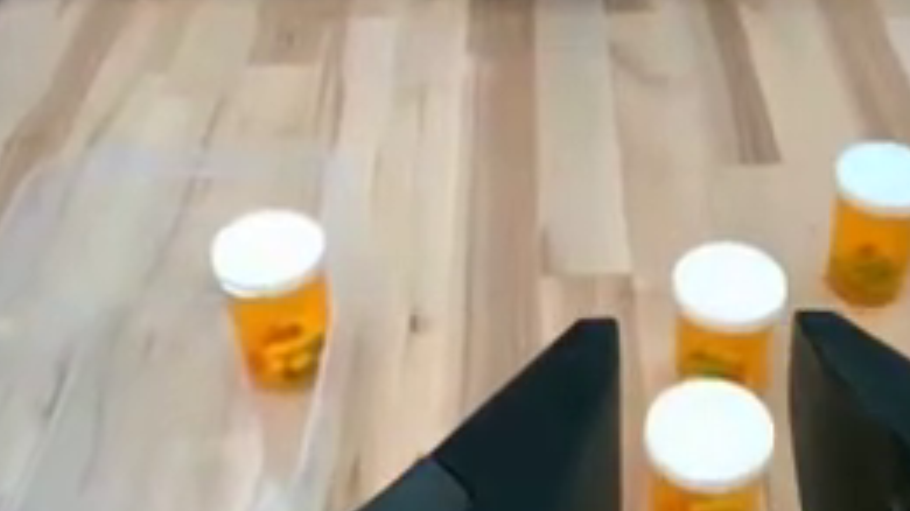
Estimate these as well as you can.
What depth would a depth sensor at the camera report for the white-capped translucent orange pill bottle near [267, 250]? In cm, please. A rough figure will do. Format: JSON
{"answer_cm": 46}
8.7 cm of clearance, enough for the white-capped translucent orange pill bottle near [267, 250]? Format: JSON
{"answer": true}
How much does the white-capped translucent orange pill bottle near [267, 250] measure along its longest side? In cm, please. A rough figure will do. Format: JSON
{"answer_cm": 8}
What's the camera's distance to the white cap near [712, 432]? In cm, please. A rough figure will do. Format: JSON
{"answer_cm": 40}
